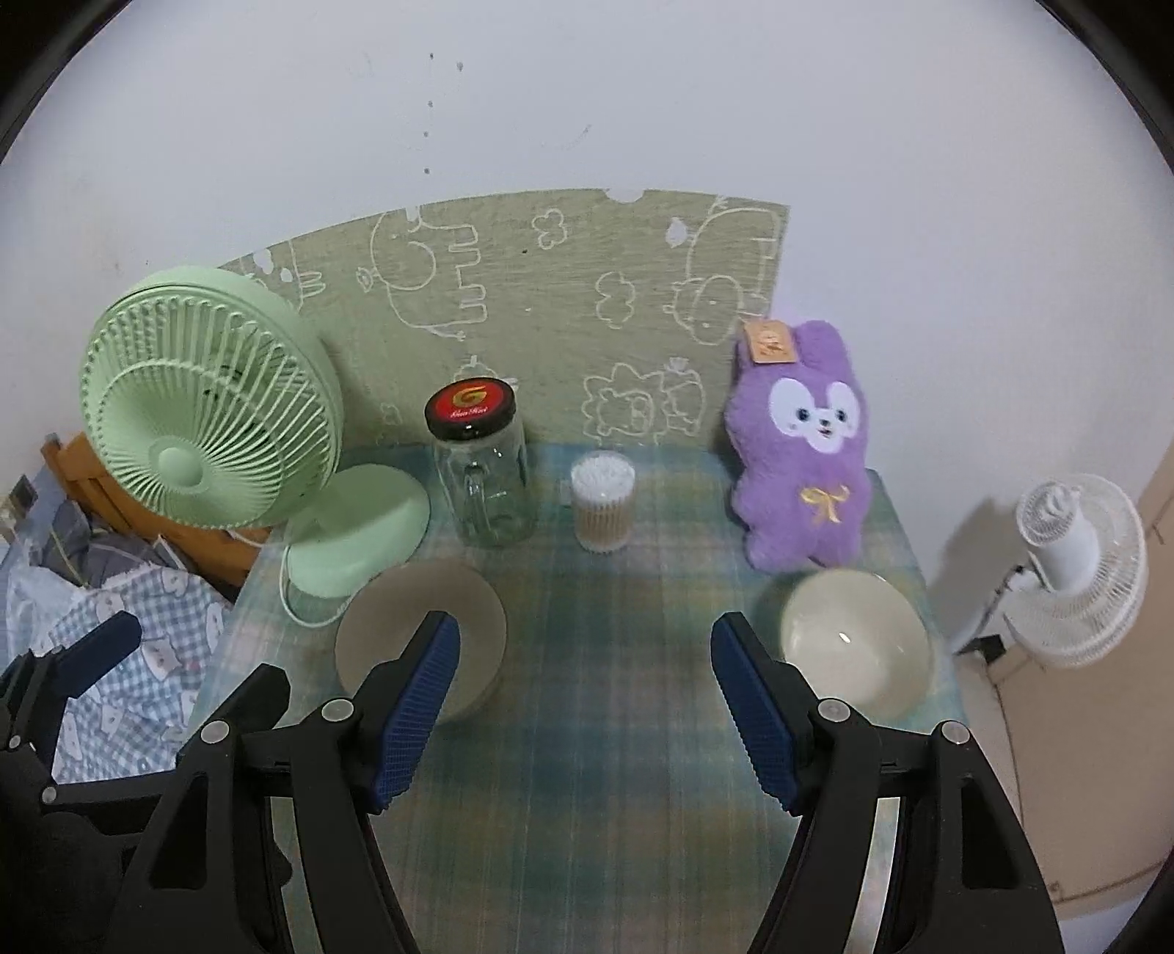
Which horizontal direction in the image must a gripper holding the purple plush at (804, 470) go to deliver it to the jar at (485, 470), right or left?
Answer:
left
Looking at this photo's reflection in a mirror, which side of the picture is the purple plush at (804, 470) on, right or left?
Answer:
left
